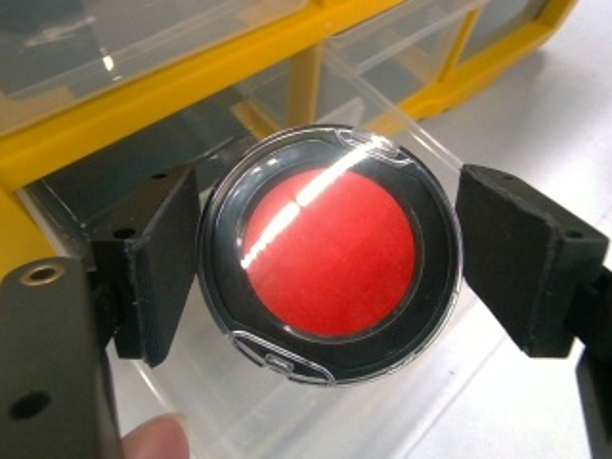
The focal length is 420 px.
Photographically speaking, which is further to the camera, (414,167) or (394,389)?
(394,389)

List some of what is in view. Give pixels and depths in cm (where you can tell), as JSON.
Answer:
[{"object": "clear drawer", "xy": [278, 381]}, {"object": "red disc", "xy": [329, 251], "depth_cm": 8.9}]

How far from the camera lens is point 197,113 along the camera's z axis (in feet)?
0.855

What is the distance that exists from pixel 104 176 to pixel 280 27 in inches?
5.94

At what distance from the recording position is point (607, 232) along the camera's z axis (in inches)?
10.32

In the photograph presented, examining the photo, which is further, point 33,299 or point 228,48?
point 228,48

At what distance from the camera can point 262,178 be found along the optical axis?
0.093 metres

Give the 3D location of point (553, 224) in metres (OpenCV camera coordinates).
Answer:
(0.045, -0.001, 0.076)

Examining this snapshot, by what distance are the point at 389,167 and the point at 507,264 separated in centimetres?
3.3

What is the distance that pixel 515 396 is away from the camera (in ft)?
0.679

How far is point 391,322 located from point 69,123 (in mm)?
106

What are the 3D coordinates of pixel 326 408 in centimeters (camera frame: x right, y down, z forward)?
(0.9, 8.5, 19.7)

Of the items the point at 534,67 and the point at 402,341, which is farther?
the point at 534,67

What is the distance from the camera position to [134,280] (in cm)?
7.4

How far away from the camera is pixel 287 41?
0.152m

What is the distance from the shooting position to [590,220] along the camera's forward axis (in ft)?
0.871

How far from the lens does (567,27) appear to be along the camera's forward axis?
37.1 cm

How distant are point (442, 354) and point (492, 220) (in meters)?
0.142
